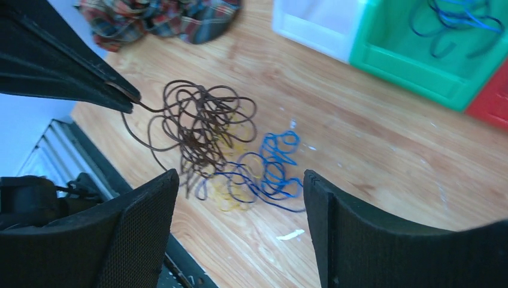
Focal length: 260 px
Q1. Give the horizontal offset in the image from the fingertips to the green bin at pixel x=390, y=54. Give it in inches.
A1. 5.8 inches to the right

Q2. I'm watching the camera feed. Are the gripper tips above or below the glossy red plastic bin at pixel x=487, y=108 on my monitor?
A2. below

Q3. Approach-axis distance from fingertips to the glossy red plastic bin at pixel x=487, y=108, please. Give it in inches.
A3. 3.3 inches

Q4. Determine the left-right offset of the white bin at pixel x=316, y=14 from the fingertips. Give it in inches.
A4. 3.8 inches to the right

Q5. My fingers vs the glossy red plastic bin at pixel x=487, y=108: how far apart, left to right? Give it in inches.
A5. 8.2 inches to the right

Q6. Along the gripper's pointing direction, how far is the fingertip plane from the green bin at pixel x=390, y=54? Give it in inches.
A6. 6.1 inches

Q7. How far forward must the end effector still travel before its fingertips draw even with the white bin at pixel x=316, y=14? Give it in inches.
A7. 11.5 inches

